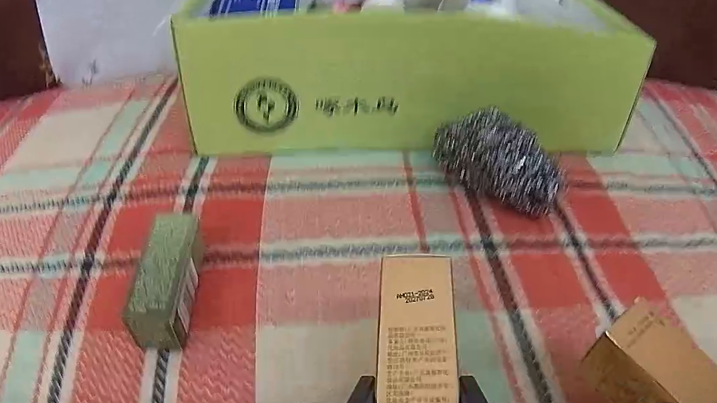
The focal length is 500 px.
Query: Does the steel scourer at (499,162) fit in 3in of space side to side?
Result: Yes
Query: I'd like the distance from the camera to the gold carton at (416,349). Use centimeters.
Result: Around 14.0cm
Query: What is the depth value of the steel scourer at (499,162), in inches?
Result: Around 9.9in
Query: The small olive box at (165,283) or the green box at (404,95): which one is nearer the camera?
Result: The small olive box
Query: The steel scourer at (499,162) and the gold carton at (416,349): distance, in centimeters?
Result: Around 14.3cm
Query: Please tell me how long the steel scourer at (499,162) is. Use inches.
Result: Around 2.9in
